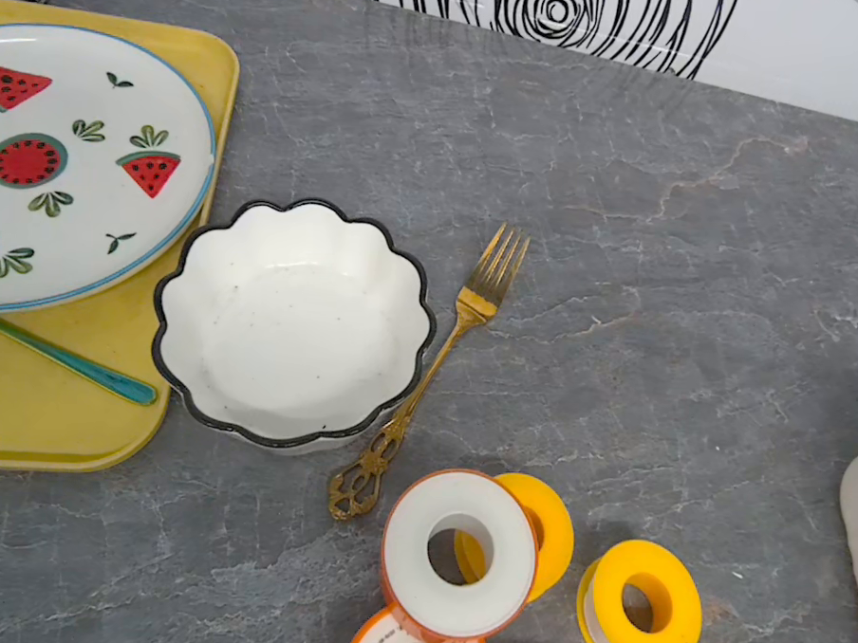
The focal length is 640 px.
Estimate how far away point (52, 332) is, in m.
0.342
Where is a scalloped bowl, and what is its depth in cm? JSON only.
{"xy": [294, 315], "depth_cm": 36.9}
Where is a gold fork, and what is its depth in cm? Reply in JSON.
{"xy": [484, 291], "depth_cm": 41.3}
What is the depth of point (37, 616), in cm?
28.5
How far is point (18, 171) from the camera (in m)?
0.376
